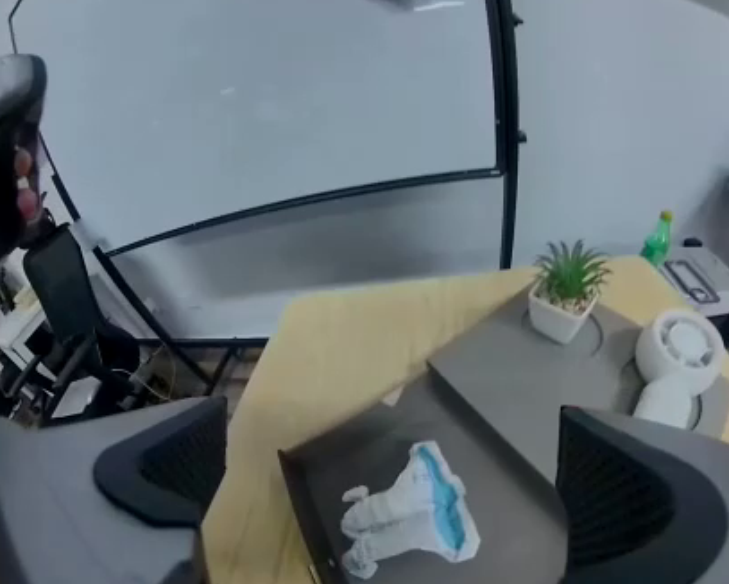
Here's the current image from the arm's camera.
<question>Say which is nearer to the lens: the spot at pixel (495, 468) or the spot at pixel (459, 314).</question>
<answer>The spot at pixel (495, 468).</answer>
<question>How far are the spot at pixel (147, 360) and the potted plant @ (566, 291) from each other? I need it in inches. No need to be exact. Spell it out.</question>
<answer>Eighty-four inches.</answer>
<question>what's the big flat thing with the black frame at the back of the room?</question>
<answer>it's a whiteboard on a black stand.</answer>
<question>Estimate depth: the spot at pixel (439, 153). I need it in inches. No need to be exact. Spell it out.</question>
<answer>Seventeen inches.</answer>
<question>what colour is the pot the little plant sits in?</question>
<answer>white</answer>
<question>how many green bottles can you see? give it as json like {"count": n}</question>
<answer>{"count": 1}</answer>
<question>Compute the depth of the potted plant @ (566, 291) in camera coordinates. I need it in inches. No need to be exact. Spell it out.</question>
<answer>Eight inches.</answer>
